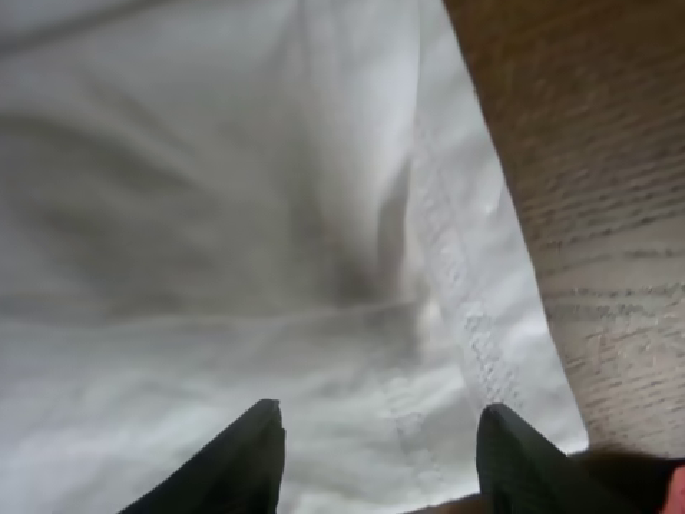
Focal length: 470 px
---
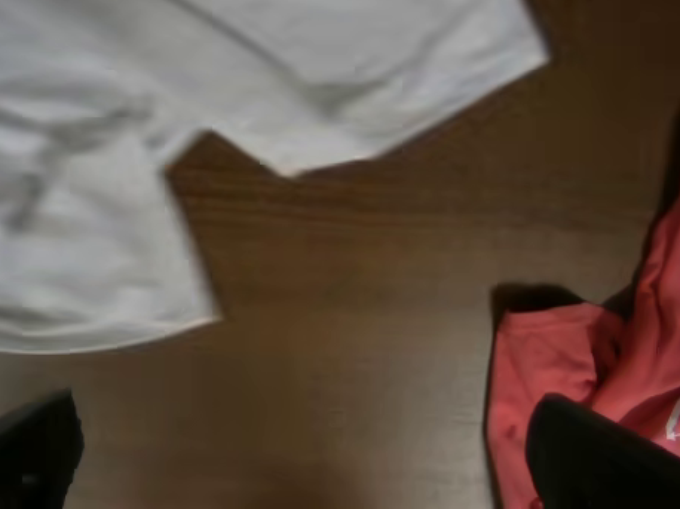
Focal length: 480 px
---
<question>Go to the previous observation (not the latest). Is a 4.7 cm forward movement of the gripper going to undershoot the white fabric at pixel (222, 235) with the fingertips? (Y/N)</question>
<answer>N.</answer>
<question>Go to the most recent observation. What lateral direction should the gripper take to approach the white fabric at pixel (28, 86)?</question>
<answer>left</answer>
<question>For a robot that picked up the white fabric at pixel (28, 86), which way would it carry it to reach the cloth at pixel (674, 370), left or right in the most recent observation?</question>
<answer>right</answer>
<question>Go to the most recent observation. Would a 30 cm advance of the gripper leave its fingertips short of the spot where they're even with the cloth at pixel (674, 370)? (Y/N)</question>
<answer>N.</answer>
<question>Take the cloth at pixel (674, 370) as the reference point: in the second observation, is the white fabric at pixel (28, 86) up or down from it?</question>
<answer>up</answer>
